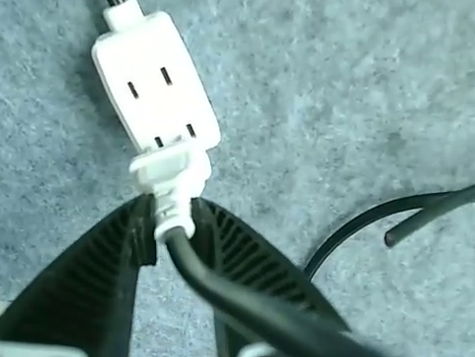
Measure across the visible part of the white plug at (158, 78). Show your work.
Actual size ≈ 3.0 cm
Edge pixels: (109, 99), (193, 64)
Apparent size = √((193 − 109)² + (99 − 64)²) = 91 px
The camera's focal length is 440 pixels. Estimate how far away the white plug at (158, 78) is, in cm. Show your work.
Distance = focal length × actual size / apparent size = 440 × 3.0 / 91 = 14.5 cm
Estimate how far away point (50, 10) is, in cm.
15.3
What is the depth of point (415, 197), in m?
0.18
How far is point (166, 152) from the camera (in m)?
0.13
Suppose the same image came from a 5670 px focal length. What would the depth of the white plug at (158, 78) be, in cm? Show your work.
Distance = focal length × actual size / apparent size = 5670 × 3.0 / 91 = 186.9 cm
